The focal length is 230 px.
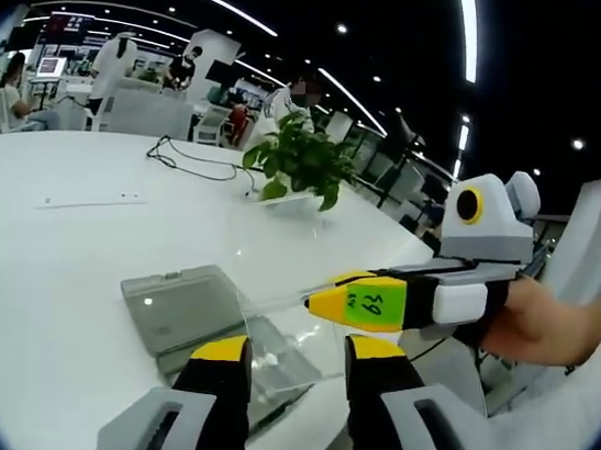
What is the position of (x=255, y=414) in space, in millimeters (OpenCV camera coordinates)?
(-50, 212, 192)

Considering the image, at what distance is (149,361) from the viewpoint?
0.619 ft

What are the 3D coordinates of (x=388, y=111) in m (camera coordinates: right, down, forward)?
(2.022, -2.635, 4.613)

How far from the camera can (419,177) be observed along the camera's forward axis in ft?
16.248

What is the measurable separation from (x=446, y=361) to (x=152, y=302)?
417 millimetres

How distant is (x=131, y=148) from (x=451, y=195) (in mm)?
925

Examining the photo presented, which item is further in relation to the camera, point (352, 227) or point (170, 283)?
point (352, 227)

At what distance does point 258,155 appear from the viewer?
661 mm

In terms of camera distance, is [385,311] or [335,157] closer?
[385,311]

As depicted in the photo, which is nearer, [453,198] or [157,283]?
[453,198]

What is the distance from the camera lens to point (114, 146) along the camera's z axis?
1.959ft

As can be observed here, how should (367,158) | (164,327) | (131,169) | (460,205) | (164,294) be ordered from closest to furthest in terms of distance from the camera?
(460,205) < (164,327) < (164,294) < (131,169) < (367,158)

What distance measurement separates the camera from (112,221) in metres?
0.337

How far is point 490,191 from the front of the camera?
0.123 metres

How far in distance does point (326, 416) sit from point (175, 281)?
0.280m

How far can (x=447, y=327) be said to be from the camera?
0.105 m

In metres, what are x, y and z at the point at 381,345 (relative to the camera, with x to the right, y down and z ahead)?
(0.036, 0.052, 0.088)

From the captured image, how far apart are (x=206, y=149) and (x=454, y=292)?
3.744ft

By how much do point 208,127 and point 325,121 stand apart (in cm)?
359.5

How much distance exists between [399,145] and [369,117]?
3627 millimetres

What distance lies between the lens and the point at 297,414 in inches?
8.50

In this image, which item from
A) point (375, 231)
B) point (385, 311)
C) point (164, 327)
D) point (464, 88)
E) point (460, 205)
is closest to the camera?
point (385, 311)

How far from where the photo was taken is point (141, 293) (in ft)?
0.771
